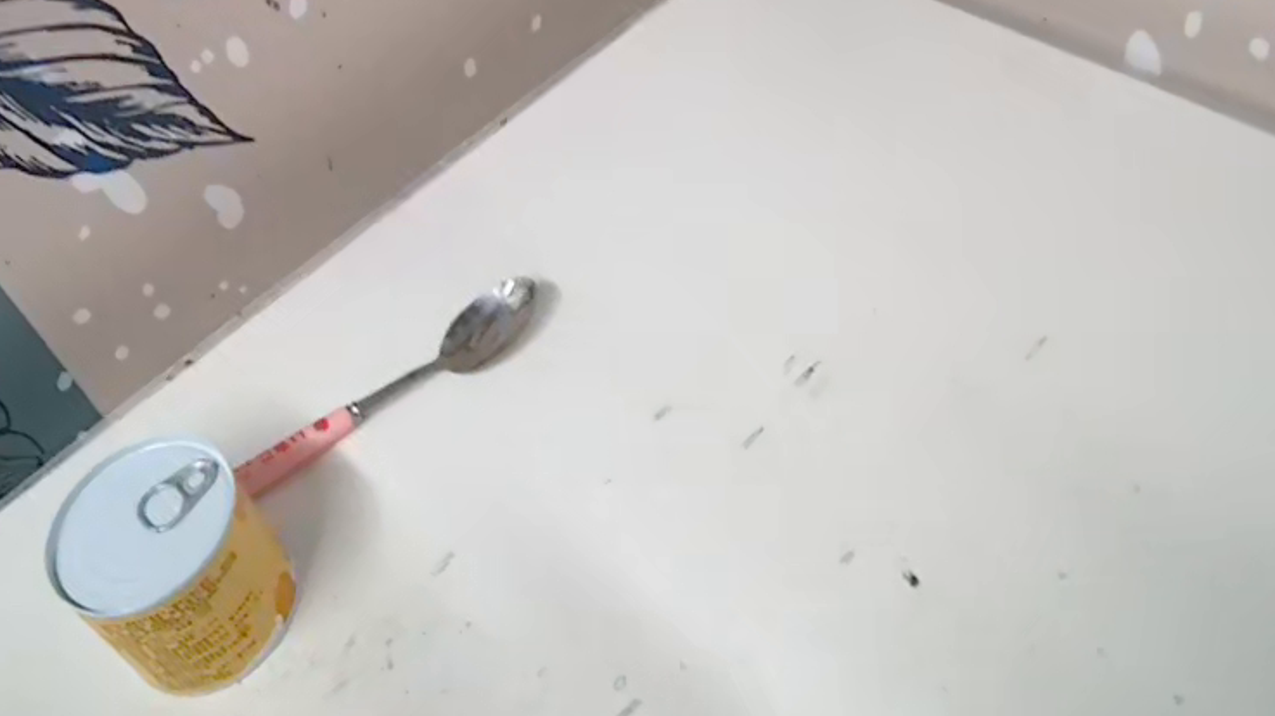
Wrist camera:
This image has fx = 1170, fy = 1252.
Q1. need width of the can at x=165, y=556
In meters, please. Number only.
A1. 0.093

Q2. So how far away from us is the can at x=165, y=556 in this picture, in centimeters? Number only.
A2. 42.3

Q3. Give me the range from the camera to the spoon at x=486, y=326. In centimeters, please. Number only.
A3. 52.7

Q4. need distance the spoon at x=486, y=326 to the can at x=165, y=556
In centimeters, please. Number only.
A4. 17.4

